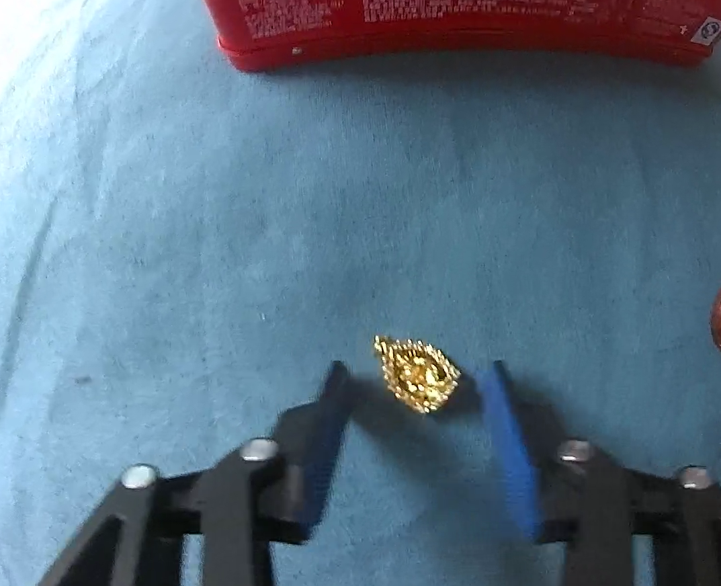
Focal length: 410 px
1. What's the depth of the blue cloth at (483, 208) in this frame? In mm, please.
Depth: 131 mm.
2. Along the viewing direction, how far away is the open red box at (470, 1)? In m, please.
Approximately 0.116 m.
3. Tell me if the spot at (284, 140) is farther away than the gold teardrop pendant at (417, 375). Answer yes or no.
yes
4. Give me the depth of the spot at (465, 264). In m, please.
Its depth is about 0.129 m.
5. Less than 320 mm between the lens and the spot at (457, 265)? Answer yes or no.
yes
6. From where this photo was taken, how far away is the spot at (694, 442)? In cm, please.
Roughly 11.1 cm.
